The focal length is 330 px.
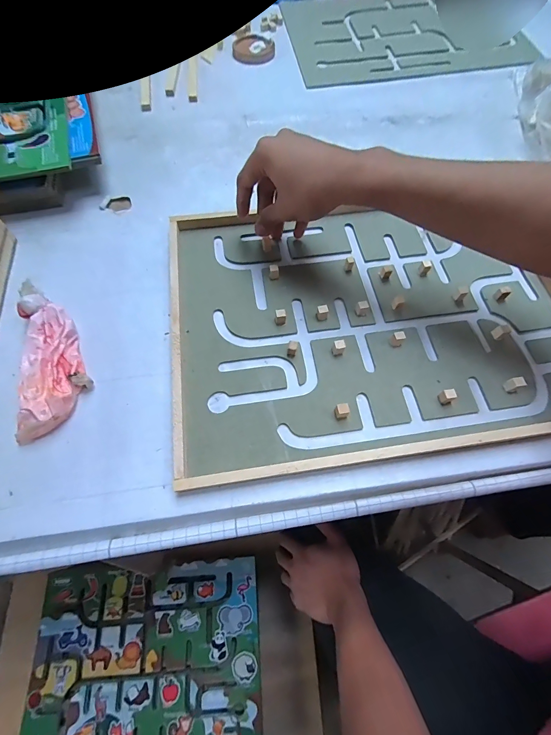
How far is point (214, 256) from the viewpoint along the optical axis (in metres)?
0.37

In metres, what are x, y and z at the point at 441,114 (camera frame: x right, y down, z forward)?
(0.247, -0.377, 0.493)

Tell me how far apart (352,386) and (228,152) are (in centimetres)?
37.9

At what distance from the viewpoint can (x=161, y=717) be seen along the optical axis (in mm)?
572

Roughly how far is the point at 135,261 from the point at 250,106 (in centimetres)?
33.3

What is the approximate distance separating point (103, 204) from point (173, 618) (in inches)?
28.14

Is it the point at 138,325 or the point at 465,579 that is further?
the point at 465,579

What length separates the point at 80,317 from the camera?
33.2 centimetres

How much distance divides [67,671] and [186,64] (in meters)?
1.08

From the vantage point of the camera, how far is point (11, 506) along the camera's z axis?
0.26 metres

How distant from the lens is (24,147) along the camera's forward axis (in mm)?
369

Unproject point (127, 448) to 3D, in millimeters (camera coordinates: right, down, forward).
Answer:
(-127, 70, 283)

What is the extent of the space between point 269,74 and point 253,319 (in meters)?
0.49

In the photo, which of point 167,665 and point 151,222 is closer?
point 151,222

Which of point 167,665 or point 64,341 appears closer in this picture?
point 64,341

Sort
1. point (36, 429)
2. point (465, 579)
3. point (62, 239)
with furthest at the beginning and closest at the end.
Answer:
point (465, 579) → point (62, 239) → point (36, 429)

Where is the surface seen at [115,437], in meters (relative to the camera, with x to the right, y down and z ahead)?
(-0.139, 0.061, 0.286)

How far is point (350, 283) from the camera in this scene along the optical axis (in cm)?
35.8

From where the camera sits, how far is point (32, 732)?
0.56 m

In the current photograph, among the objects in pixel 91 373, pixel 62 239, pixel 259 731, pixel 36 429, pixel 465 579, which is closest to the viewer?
pixel 36 429

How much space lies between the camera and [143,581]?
64.5 centimetres

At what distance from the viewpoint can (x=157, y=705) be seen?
580 millimetres

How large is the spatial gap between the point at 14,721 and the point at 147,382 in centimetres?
78.8
